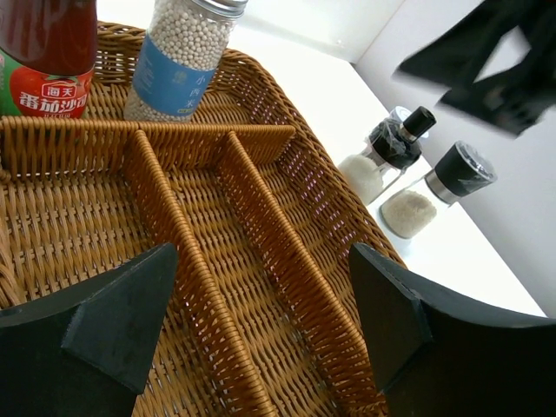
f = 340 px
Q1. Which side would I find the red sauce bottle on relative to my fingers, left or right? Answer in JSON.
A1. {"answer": "left"}

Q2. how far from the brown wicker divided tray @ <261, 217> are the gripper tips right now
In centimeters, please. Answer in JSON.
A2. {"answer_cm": 14.0}

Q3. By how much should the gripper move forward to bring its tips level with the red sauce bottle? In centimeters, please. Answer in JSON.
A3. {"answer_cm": 10.8}

